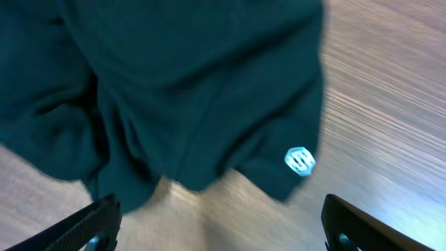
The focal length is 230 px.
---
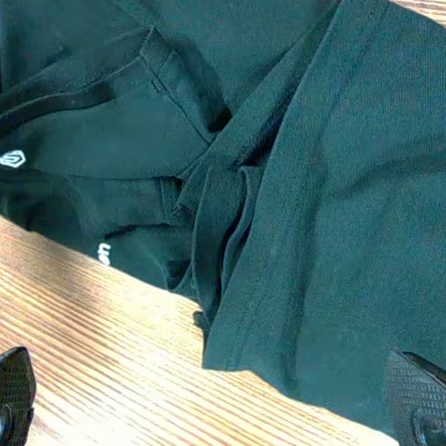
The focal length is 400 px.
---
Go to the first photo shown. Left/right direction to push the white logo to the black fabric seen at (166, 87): left.
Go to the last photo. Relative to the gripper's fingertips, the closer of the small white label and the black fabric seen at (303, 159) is the black fabric.
